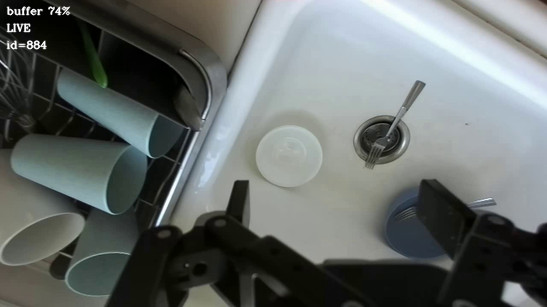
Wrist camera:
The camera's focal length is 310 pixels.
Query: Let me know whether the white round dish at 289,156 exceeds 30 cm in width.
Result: No
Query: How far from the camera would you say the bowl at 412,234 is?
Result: Approximately 70.1 cm
